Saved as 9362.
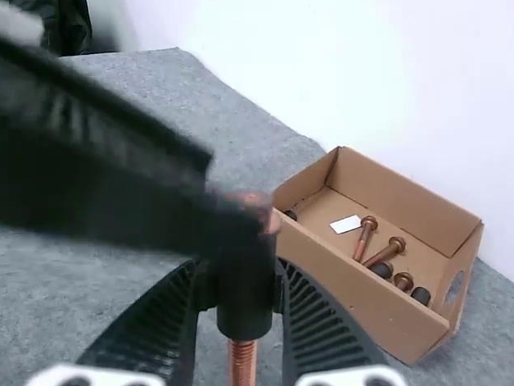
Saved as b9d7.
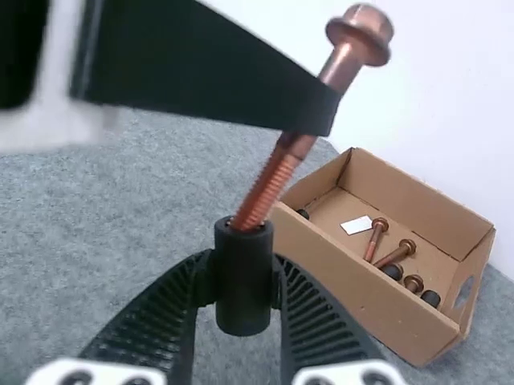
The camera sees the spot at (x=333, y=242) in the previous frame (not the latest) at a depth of 42.4 centimeters.
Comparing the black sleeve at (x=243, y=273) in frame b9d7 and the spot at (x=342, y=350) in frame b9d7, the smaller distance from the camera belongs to the spot at (x=342, y=350) in frame b9d7.
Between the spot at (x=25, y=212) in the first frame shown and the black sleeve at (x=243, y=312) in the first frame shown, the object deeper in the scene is the black sleeve at (x=243, y=312) in the first frame shown.
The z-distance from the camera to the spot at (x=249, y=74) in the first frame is 64.5 centimeters.
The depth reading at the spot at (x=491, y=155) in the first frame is 42.8 centimeters.
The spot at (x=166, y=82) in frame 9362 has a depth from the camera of 63.1 centimeters.
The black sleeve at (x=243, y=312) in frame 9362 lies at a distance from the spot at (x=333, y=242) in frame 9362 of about 31.7 centimeters.
